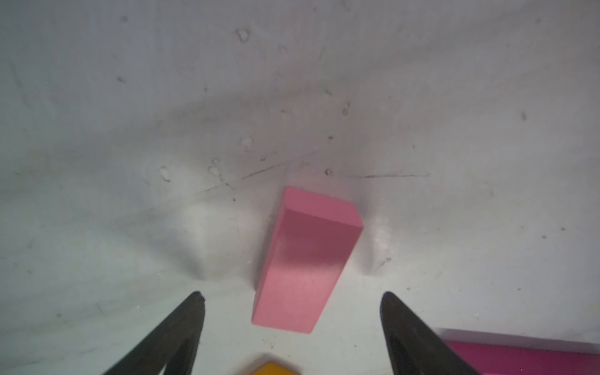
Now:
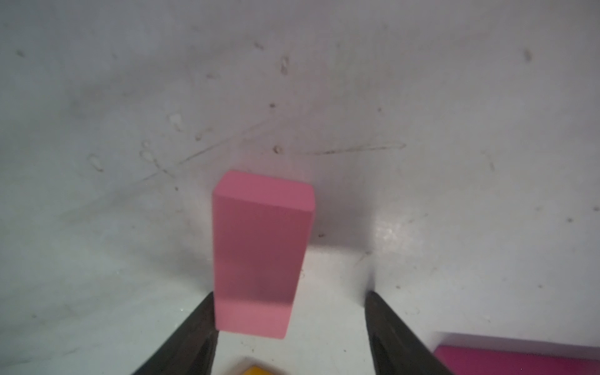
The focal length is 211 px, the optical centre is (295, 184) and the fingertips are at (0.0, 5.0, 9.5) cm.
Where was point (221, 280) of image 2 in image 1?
[271, 280]
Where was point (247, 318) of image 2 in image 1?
[285, 314]
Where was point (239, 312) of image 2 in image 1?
[279, 309]
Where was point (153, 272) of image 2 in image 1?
[193, 273]
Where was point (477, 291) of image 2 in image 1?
[471, 292]
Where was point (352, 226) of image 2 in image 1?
[378, 236]
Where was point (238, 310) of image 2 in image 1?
[278, 307]
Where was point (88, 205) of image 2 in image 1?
[146, 210]
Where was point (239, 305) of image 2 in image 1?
[281, 303]
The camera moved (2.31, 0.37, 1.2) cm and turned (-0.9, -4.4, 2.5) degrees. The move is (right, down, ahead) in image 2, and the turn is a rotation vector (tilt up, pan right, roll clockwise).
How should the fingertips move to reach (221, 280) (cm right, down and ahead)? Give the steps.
Same point in image 1: (271, 280)
Lens distortion: small
Corrected for the turn = (271, 280) rotated by (0.9, 4.4, -2.5) degrees = (291, 276)
Shift in x = 291 − 221 = 70 px
Pixels from centre = 291 − 295 = -4 px
Depth = (focal length × move right − pixels from centre × move ahead) ÷ shift = (211 × 2.31 − (-4) × 1.2) ÷ 70 = (487.41 − (-4.8)) ÷ 70 = 492.21 ÷ 70 = 7.0 cm
Right of the camera ≈ -2.5 cm
Down from the camera ≈ 3.0 cm
From the fingertips = (right, down, depth) − fingertips = (-2.5, 3.0, 7.0) − (0.0, 5.0, 9.5) = (-2.5, -2.0, -2.5) cm
Is that point where the fingertips would close? no
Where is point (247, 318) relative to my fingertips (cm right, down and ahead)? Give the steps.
Same point in image 1: (285, 314)
Lens distortion: small
Corrected for the turn = (285, 314) rotated by (0.9, 4.4, -2.5) degrees = (307, 309)
Shift in x = 307 − 247 = 60 px
Pixels from centre = 307 − 295 = 12 px
Depth = (focal length × move right − pixels from centre × move ahead) ÷ shift = (211 × 2.31 − 12 × 1.2) ÷ 60 = (487.41 − 14.4) ÷ 60 = 473.01 ÷ 60 = 7.9 cm
Right of the camera ≈ -1.8 cm
Down from the camera ≈ 4.7 cm
From the fingertips = (right, down, depth) − fingertips = (-1.8, 4.7, 7.9) − (0.0, 5.0, 9.5) = (-1.8, -0.3, -1.6) cm
Is that point where the fingertips would close? maybe
